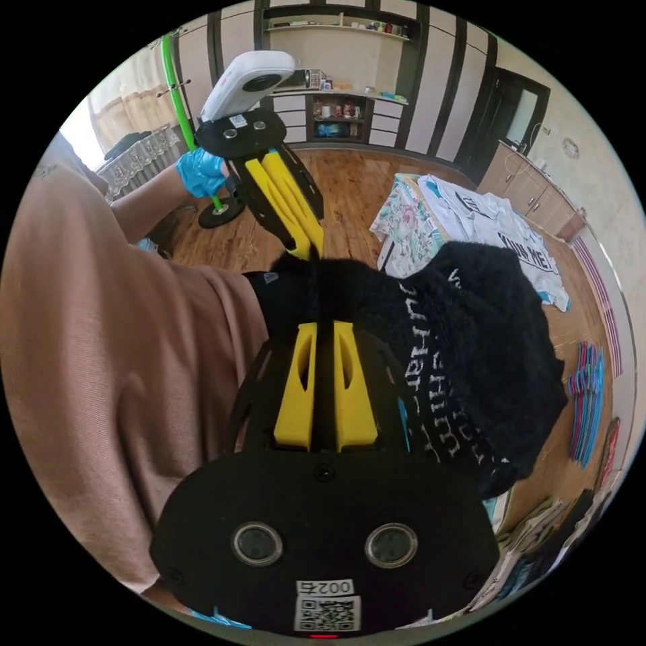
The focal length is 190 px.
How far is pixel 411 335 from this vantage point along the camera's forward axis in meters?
0.268

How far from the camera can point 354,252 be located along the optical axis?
4.289 ft

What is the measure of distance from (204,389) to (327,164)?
9.164ft

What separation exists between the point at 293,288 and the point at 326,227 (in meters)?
1.359

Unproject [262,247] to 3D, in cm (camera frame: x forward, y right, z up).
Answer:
(130.2, -46.8, 58.5)

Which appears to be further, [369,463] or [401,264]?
[401,264]

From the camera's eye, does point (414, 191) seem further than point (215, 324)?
Yes

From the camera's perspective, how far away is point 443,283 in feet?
1.025

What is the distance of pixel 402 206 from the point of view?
691 millimetres

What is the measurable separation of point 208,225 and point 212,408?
1872 millimetres

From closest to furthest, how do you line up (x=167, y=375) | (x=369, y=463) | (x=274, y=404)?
(x=369, y=463)
(x=274, y=404)
(x=167, y=375)

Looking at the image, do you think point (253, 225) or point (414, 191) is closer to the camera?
point (414, 191)

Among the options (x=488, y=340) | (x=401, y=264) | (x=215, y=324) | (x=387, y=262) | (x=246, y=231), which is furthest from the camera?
(x=246, y=231)

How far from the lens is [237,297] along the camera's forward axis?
0.229 m

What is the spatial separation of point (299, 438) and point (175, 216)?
2.571 metres

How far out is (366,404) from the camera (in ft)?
0.227

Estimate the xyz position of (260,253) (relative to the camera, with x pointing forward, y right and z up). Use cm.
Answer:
(127.7, -47.1, 52.6)

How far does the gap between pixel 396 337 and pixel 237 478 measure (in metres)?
0.253

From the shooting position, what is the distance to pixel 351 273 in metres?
0.275

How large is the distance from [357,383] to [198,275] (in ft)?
0.796

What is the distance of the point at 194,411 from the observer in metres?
0.116

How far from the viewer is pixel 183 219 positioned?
150.8 centimetres

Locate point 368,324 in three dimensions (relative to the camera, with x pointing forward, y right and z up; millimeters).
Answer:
(246, 59, 1)
